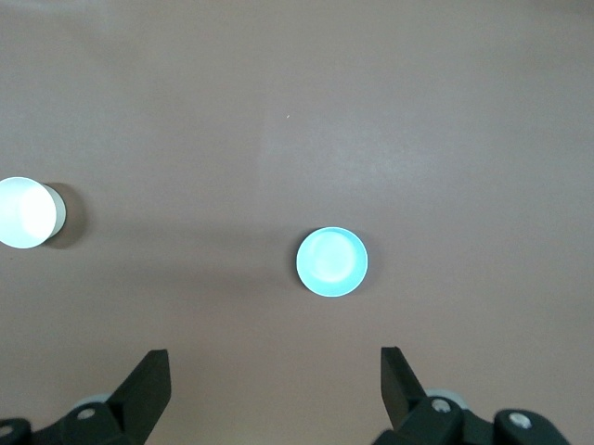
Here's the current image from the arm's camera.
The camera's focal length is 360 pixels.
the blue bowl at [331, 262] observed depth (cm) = 63
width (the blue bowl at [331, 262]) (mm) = 122
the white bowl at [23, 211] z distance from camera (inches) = 24
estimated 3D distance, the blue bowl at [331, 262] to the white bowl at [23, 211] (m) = 0.54
